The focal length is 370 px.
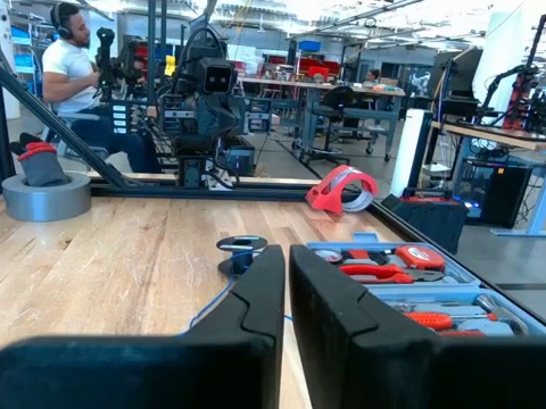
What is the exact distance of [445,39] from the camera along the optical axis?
497.9 cm

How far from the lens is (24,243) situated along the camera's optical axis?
50.2 centimetres

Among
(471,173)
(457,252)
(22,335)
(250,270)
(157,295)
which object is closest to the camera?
(250,270)

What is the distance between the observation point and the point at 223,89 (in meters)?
0.59

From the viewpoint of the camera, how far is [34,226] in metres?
0.56

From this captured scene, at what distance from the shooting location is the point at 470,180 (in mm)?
3567

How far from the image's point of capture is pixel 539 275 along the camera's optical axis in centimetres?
255.5

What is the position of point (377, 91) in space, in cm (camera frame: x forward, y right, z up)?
(497.1, 139.0, 152.2)

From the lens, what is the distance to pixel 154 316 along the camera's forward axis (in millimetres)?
382

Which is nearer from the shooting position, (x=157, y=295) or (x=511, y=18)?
(x=157, y=295)

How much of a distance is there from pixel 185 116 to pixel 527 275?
276.7 cm

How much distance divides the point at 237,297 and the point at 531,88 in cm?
448.9

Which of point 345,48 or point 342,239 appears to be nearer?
point 342,239

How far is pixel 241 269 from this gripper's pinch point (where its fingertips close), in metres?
0.39

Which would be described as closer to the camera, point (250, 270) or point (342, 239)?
point (250, 270)

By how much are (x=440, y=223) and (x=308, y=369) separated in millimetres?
2699

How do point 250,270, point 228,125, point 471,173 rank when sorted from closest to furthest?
point 250,270, point 228,125, point 471,173

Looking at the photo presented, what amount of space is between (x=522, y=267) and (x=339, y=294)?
3131mm

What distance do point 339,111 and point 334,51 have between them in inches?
37.90

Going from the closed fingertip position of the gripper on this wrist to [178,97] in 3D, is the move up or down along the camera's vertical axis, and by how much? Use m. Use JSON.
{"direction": "up", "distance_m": 0.186}

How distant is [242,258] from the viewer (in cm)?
47.5

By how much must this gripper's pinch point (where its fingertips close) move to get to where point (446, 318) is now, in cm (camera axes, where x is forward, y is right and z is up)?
(29.0, 18.1, -10.4)

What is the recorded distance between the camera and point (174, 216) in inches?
25.79

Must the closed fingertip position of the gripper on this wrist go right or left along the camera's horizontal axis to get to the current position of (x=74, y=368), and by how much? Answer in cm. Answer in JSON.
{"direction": "left", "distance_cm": 2.3}

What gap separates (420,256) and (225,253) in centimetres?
27.9

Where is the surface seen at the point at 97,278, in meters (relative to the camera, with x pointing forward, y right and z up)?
(0.436, -0.217, -0.092)

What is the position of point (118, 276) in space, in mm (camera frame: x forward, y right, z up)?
(447, -194, -91)
